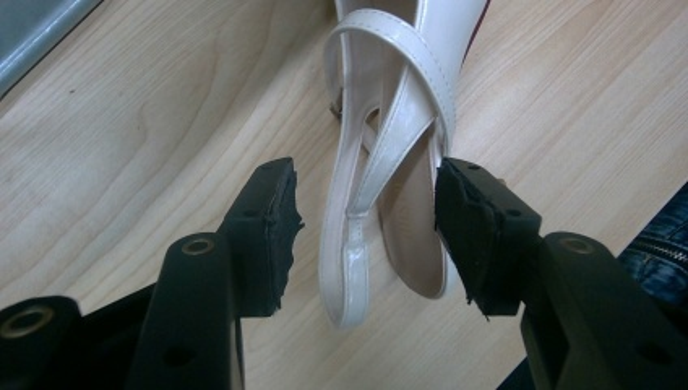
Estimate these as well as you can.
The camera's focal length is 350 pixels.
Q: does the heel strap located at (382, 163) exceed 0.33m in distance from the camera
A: No
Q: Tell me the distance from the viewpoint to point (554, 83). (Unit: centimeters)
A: 20.7cm
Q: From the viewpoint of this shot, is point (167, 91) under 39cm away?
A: Yes
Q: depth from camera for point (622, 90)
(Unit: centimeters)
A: 21.3cm
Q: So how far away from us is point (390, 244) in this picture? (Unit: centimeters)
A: 19.1cm
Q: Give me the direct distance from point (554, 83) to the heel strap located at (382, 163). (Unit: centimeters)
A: 13.9cm
